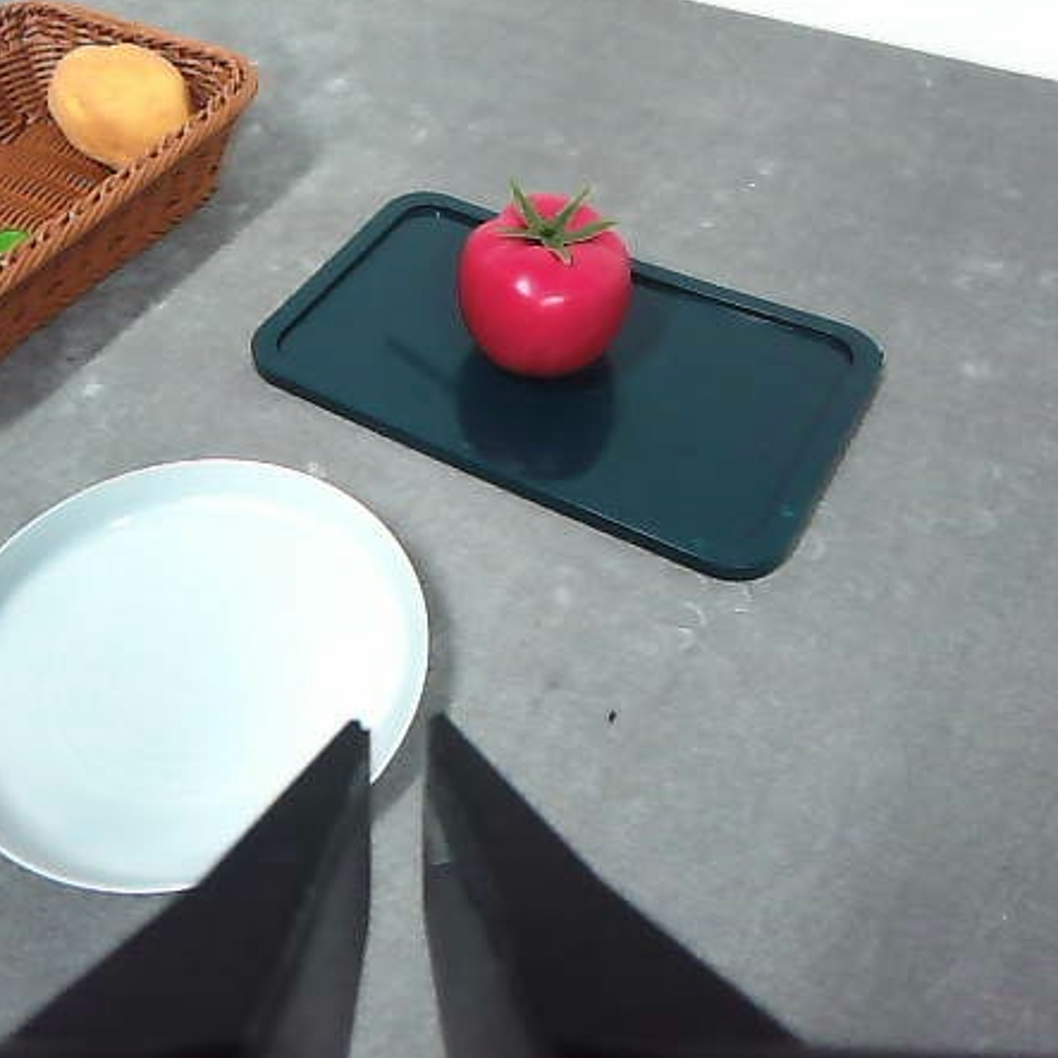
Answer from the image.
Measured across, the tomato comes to 8cm.
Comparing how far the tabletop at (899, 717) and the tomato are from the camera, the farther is the tomato.
